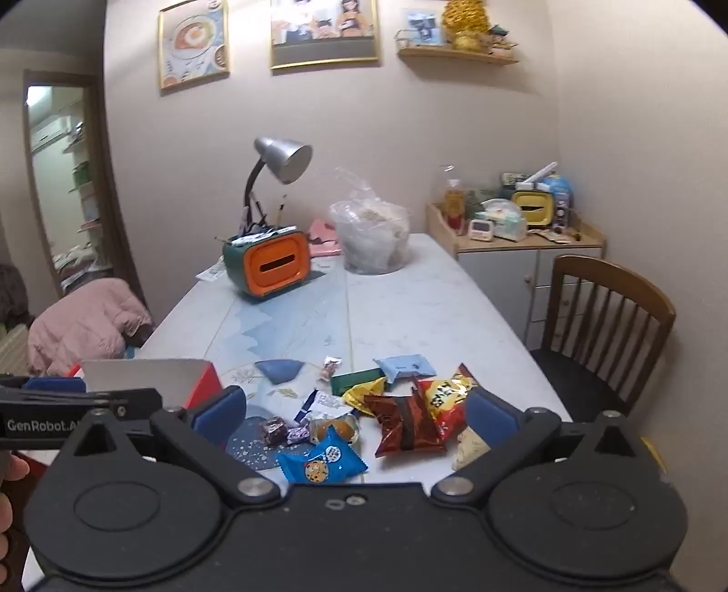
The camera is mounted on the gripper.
Between point [555, 159] and point [266, 126], how far is it in mm? Answer in JSON.
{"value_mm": 1160}
Between point [203, 370] and point [459, 31], how far is it in mm? Answer in JSON.
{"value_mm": 1292}
Between point [460, 246] and point [126, 84], how far is it in mm? Answer in JSON.
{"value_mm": 1460}
